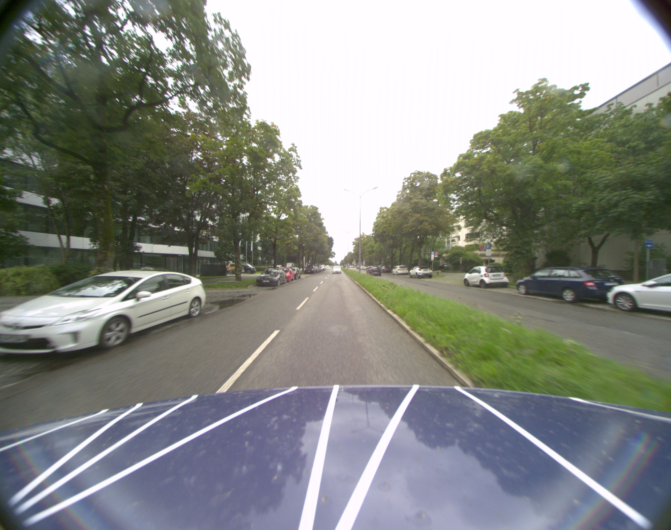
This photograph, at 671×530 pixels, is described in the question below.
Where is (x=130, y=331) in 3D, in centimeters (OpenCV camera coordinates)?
(-454, 140, 517)

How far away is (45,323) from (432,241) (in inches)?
2097

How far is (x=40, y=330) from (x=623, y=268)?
2923 centimetres

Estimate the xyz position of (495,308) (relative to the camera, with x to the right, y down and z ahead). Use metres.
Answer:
(6.10, 1.56, 9.08)

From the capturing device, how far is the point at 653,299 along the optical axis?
728 cm

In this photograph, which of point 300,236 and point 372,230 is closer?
point 300,236

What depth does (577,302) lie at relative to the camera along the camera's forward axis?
9677mm

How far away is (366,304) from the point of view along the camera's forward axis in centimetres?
980

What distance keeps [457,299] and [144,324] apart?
11.9 m

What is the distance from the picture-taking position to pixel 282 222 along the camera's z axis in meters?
25.5

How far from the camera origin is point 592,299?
9246 millimetres

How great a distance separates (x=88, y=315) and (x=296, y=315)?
499cm

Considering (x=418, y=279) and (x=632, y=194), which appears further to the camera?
(x=418, y=279)

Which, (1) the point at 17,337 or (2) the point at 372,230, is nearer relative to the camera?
(1) the point at 17,337

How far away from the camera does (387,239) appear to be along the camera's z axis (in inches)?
1880

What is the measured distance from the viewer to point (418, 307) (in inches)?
249

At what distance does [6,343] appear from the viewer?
385 centimetres

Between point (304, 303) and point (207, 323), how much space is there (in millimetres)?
4141

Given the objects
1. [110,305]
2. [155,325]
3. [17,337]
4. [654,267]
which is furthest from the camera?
[654,267]

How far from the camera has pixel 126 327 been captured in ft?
16.6

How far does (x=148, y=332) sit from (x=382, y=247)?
55.4 meters

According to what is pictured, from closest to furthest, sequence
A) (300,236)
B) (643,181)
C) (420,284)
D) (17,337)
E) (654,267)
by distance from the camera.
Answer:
(17,337) < (643,181) < (654,267) < (420,284) < (300,236)

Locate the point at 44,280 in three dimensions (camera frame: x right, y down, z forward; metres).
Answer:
(-14.08, 0.63, 11.34)
